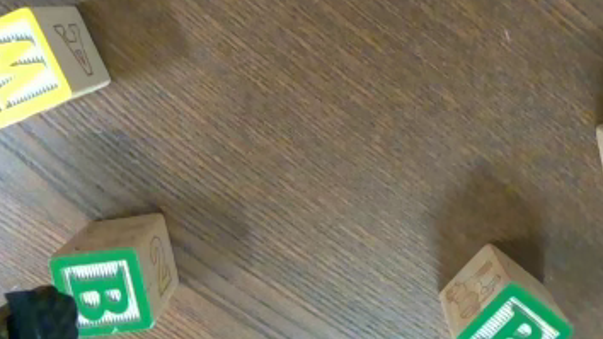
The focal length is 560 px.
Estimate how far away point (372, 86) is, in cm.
20.2
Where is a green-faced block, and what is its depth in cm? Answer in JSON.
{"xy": [114, 270], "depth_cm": 18.2}
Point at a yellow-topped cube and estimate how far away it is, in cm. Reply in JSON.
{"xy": [28, 60], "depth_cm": 16.9}
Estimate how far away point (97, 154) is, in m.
0.206
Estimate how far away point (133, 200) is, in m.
0.210
